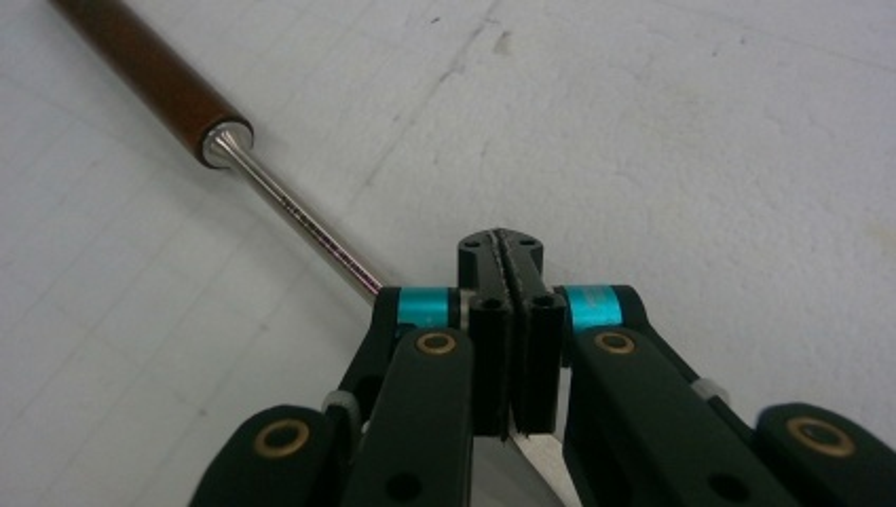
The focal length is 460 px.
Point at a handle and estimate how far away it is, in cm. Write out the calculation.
Location: (176, 91)
Edge pixels: (132, 85), (169, 47)
Apparent size = √((169 - 132)² + (85 - 47)²) = 53 px
Actual size ≈ 1.6 cm
Distance from the camera = focal length × actual size / apparent size = 460 × 1.6 / 53 = 13.9 cm
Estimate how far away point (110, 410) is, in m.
0.110
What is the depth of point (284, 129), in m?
0.139
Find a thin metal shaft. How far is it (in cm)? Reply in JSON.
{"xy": [229, 140], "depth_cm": 12.9}
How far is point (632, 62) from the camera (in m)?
0.141
